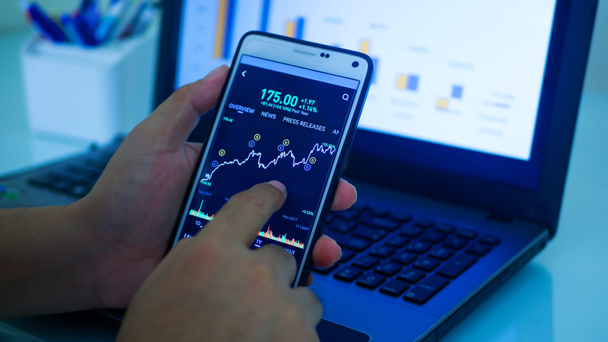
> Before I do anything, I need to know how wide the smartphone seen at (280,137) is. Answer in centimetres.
8.3 cm
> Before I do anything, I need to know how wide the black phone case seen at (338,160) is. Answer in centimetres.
8.2 cm
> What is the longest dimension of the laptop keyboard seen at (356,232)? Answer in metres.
0.287 m
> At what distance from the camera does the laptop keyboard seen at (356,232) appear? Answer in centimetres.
48.5 cm
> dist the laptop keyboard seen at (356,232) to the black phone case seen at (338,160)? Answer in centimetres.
7.3 cm
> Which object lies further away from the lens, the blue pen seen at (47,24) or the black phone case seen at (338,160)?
The blue pen
